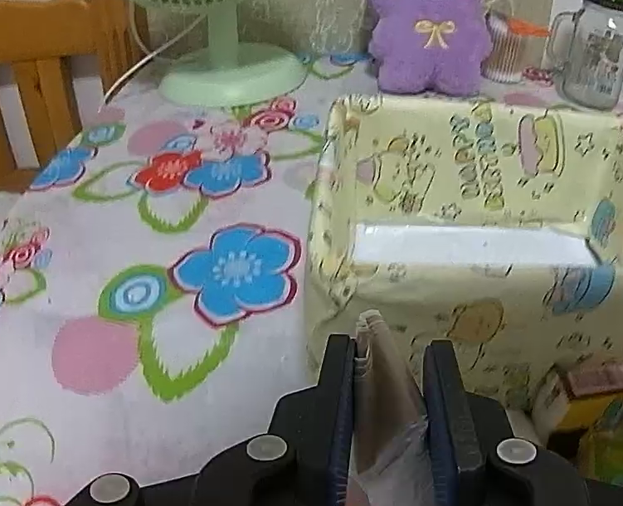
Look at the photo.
Question: Check whether the distance from the camera to the surface at <416, 104> exceeds 45 cm. (Y/N)
Answer: N

Question: Estimate how far from the lens the surface at <182, 250> is. No need to be exact. Tell me briefly.
Answer: I'd say 34 cm.

Question: So how far away from us is the surface at <551, 10> in this picture? No need to be exact. Tell me briefly.
Answer: It's roughly 58 cm from the lens.

Question: From where this photo was taken, how far away is the surface at <289, 202>? No need to be exact. Tell me briefly.
Answer: Maybe 38 cm.

Question: Is it the case that the surface at <508, 375> lies farther from the camera than the surface at <362, 345>? (Y/N)
Answer: Y

Question: Straight-line distance, the surface at <182, 250> to the surface at <416, 104>? No need to be exact. Tell me briefly.
Answer: About 18 cm apart.

Question: Camera distance of the surface at <544, 334>? No need to be exact. Tell me briefly.
Answer: 19 cm, roughly.

Question: Can you measure the surface at <362, 345> to the surface at <508, 375>? No need to be exact. Tell me briefly.
Answer: Somewhere around 11 cm.

